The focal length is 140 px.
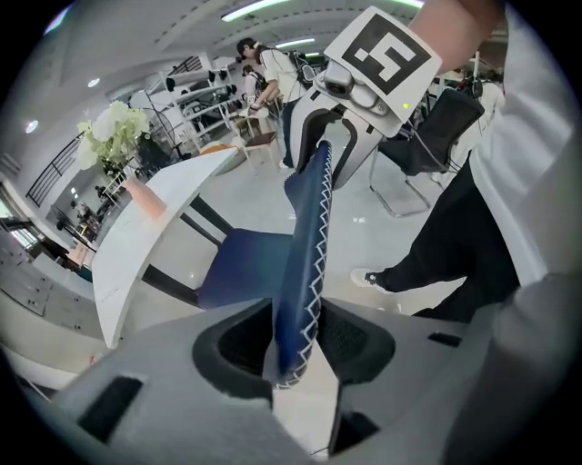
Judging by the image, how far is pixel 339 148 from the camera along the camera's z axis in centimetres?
184.9

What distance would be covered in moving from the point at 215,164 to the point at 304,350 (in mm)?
508

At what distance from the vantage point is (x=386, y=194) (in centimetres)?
117.3

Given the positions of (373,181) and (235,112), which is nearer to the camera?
(373,181)

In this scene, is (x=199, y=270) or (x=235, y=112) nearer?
(x=199, y=270)

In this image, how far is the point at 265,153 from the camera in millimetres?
2113

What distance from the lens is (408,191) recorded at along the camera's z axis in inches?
44.88

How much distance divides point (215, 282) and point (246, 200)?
1114mm

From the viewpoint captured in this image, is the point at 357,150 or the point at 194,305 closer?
the point at 357,150

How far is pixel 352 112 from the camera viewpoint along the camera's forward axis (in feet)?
0.359

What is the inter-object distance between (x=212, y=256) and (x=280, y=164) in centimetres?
143.0

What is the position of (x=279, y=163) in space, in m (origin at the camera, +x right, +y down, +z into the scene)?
(-0.147, -0.937, 1.788)

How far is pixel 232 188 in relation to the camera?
1671 millimetres

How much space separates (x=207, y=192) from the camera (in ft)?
5.776

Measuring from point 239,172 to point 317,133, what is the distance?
206.0cm

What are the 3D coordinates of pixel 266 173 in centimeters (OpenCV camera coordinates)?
(-30.4, -75.0, 169.8)

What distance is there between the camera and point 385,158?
1.512 m

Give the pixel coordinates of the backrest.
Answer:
(309, 245)
